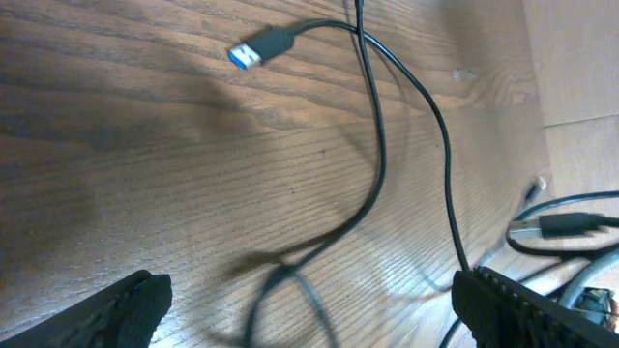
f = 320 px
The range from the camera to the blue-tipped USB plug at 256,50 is 18.0 centimetres.
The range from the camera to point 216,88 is 16.1 centimetres.
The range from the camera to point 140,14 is 13.9 centimetres.
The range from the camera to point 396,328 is 24.6 centimetres.
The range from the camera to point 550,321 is 6.4 centimetres.
